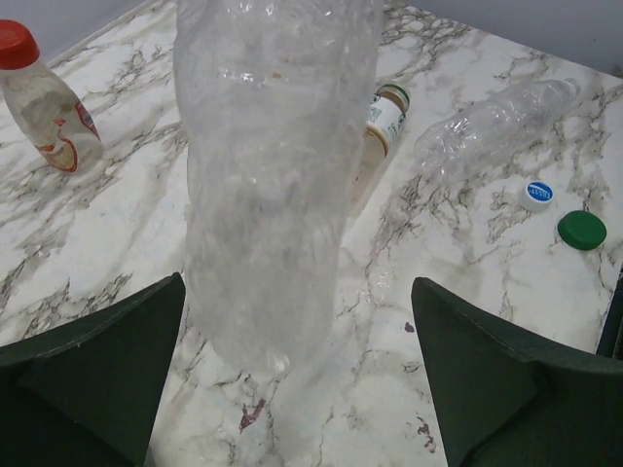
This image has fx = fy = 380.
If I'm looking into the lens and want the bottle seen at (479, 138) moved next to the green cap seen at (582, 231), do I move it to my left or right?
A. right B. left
B.

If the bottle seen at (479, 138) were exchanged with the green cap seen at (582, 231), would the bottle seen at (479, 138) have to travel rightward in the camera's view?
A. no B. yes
B.

